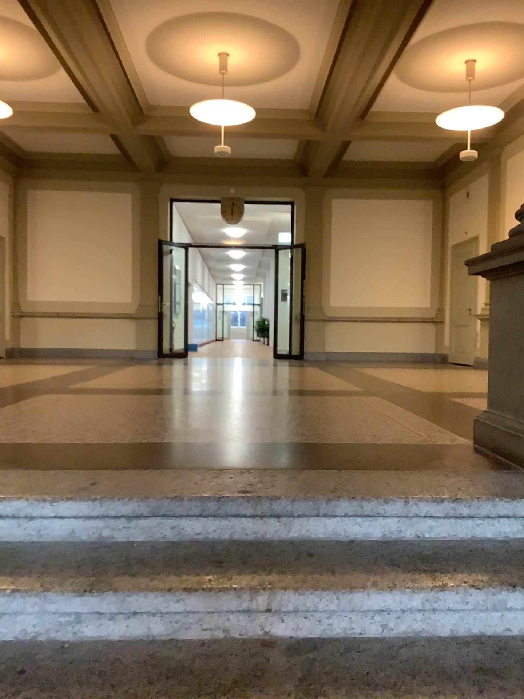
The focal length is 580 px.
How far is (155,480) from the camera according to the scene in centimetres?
208

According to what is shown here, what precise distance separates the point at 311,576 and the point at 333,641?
17cm

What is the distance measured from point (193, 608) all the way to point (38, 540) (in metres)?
0.60

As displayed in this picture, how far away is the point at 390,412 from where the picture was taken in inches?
143

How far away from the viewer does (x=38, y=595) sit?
1586mm

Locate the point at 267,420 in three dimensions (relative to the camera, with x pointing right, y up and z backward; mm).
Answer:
(37, -449, -3334)

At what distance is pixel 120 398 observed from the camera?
4.04m

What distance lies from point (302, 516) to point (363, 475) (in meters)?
0.34

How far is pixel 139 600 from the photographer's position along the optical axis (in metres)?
1.59

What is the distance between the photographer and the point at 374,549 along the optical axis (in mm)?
1857

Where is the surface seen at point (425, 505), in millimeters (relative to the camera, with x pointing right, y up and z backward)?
(555, -550, -1965)

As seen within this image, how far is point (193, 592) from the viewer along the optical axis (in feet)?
5.25

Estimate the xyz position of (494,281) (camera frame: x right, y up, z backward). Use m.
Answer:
(1.02, 0.27, -2.56)

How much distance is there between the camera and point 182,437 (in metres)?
2.88

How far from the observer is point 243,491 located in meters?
1.97

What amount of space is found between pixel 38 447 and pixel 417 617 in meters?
1.75

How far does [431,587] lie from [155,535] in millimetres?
867

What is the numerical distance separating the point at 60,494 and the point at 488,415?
1.83 metres
